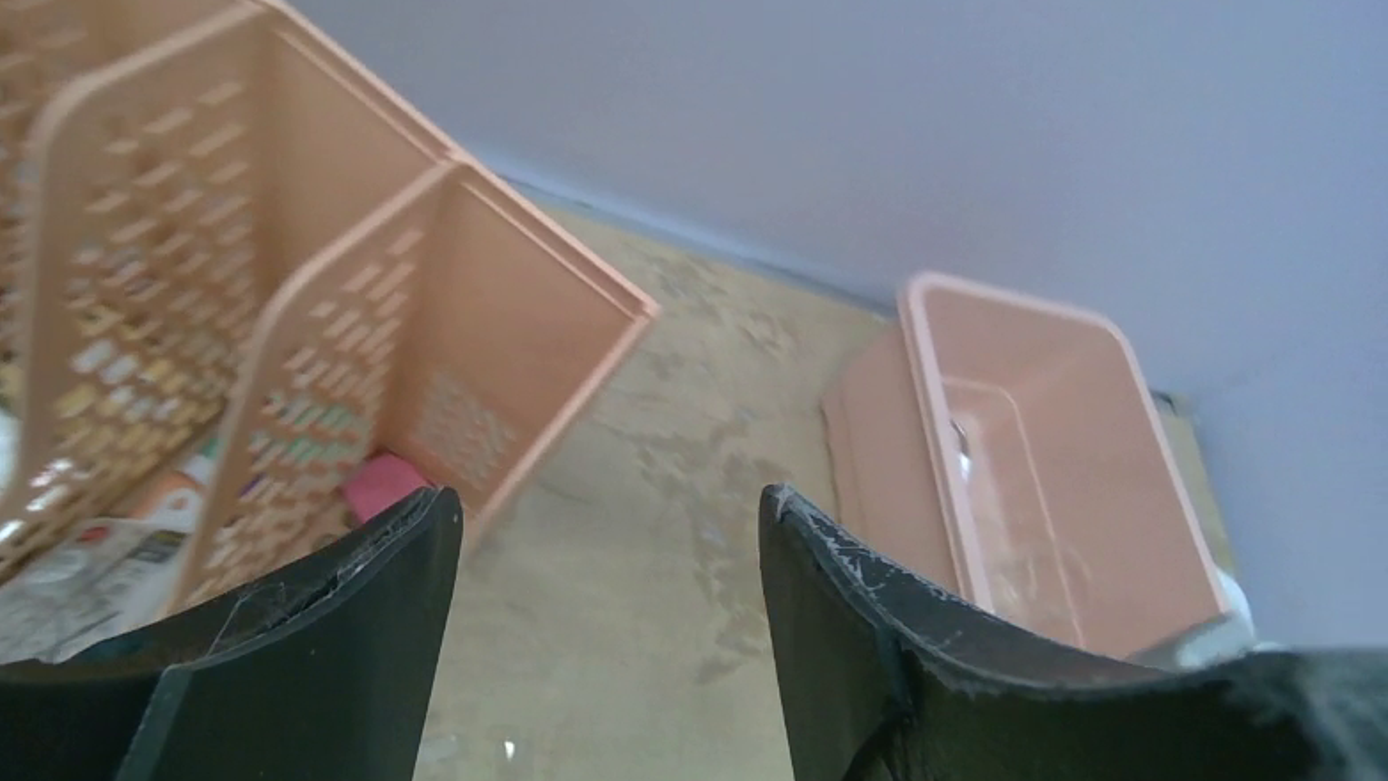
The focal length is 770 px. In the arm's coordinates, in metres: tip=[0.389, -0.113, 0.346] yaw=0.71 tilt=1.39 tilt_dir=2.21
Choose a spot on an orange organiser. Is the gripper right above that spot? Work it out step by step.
Orange organiser: pixel (238, 244)
Spot straight below the gripper: (399, 714)
Offset right in the picture ≈ -0.113 m
Offset up in the picture ≈ 0.163 m
Picture right, in the arm's axes = (cos(yaw), sin(yaw)) = (cos(0.71), sin(0.71)) = (0.758, 0.652)
Picture up, in the arm's axes = (-sin(yaw), cos(yaw)) = (-0.652, 0.758)
Move = offset right * picture right + offset up * picture up = -0.113 * (0.758, 0.652) + 0.163 * (-0.652, 0.758) = (-0.192, 0.050) m
New position = tip + move = (0.389, -0.113) + (-0.192, 0.050) = (0.197, -0.063) m
Length of the move = sqrt((-0.192)^2 + 0.050^2) = 0.198 m
Lined up (within 0.02 m)? 0.198 >= 0.02, so no
